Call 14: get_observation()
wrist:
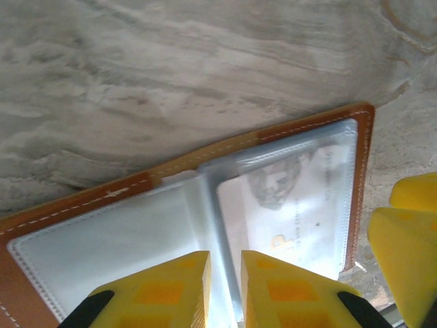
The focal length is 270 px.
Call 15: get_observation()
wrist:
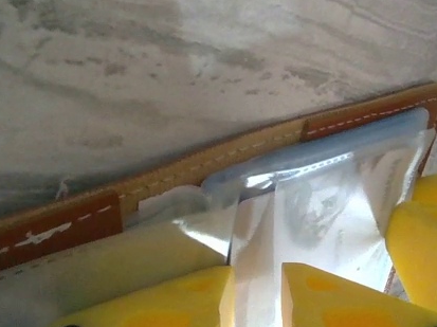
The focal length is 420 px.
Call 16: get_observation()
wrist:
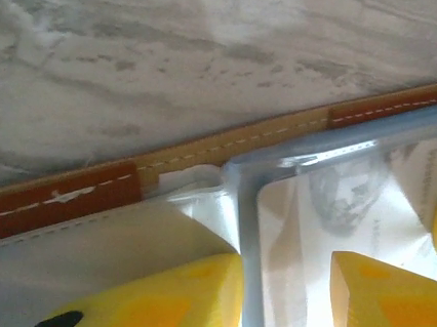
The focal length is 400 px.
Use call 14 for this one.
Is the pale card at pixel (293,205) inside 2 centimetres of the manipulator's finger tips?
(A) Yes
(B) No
(B) No

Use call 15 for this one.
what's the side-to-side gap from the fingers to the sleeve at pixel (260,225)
0.1 centimetres right.

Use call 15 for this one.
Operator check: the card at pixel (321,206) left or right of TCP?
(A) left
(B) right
(B) right

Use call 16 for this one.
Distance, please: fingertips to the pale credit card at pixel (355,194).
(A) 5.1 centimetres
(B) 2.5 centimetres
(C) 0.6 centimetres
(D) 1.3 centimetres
(B) 2.5 centimetres

